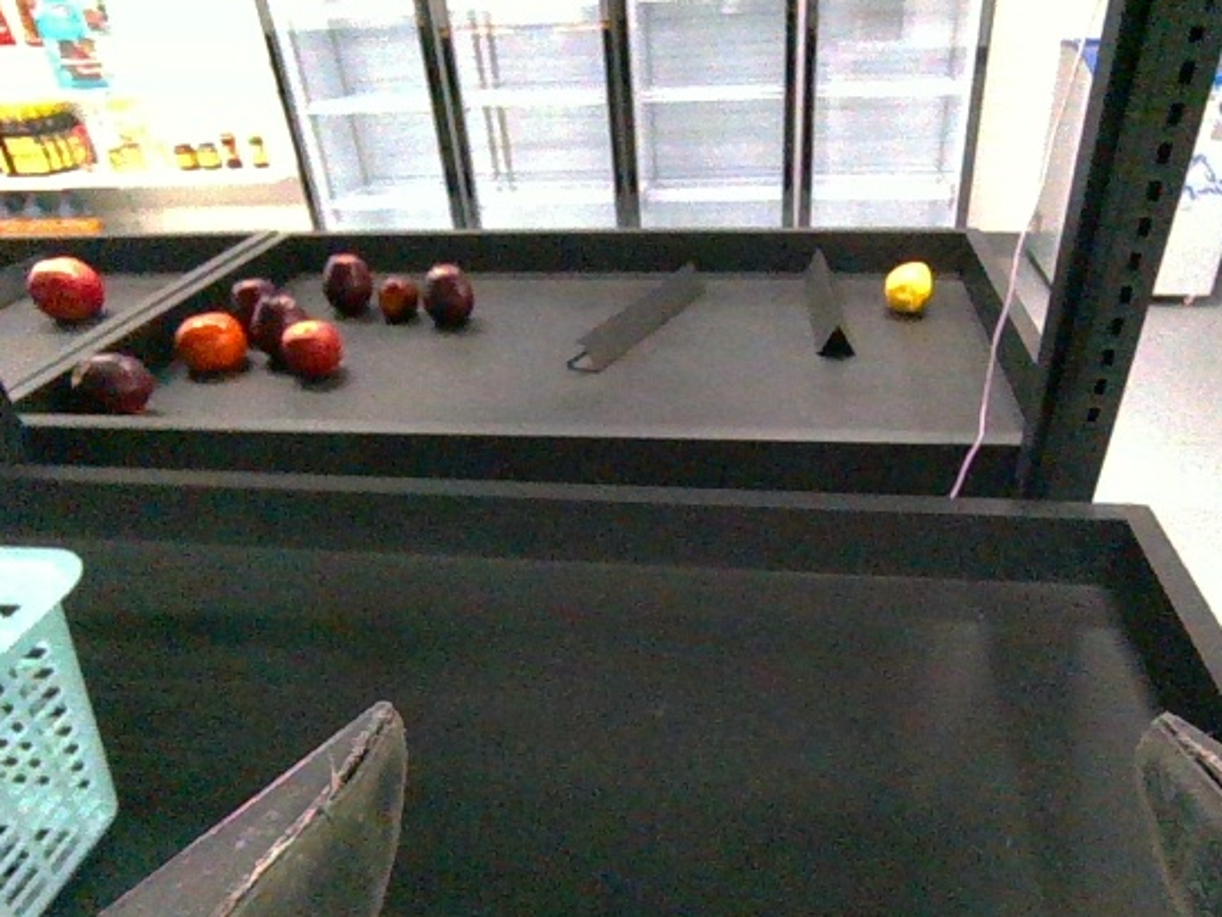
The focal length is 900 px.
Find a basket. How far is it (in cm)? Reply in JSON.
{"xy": [48, 790], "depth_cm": 51.5}
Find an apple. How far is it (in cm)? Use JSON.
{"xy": [66, 290], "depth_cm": 139.8}
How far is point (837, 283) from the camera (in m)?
1.461
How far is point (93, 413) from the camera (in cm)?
107.8
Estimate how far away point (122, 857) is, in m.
0.549
